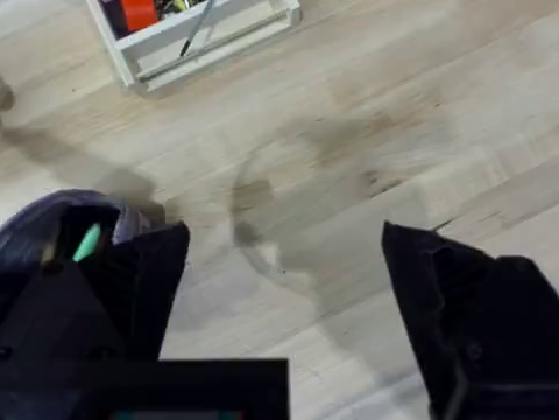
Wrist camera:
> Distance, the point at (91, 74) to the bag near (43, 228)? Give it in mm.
~169 mm
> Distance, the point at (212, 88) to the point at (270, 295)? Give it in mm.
~224 mm
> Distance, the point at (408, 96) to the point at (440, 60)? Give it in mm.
~52 mm
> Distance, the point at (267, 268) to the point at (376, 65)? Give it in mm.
~240 mm
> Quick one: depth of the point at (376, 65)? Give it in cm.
~44.2 cm
